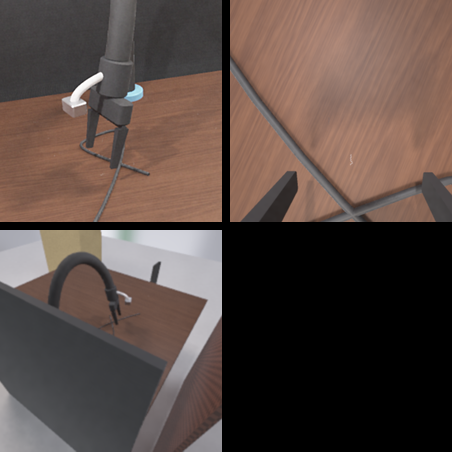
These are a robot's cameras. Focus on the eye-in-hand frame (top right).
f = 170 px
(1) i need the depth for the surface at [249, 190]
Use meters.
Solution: 0.159 meters.
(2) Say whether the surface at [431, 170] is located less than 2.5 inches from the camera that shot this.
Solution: No.
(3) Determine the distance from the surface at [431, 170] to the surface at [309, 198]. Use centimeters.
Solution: 11.1 centimeters.
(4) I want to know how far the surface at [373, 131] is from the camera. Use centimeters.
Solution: 14.7 centimeters.
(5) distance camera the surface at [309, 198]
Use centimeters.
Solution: 15.2 centimeters.
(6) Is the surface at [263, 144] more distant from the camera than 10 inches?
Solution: No.
